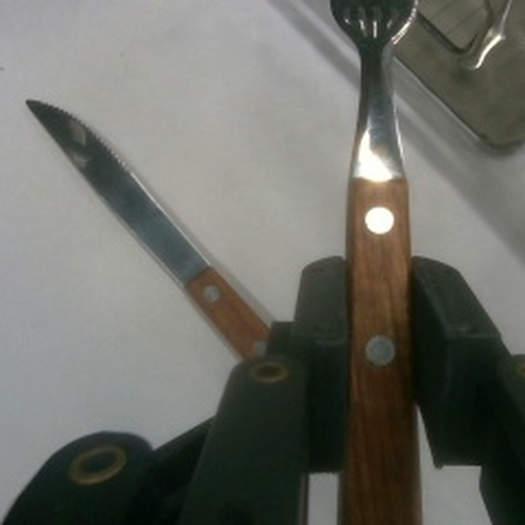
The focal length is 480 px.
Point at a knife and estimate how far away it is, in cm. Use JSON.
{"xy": [114, 180], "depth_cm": 19.1}
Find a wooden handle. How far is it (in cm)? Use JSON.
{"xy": [239, 322], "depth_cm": 17.5}
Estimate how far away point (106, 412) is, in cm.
17.1
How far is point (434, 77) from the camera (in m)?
0.20
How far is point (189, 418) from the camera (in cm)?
17.2
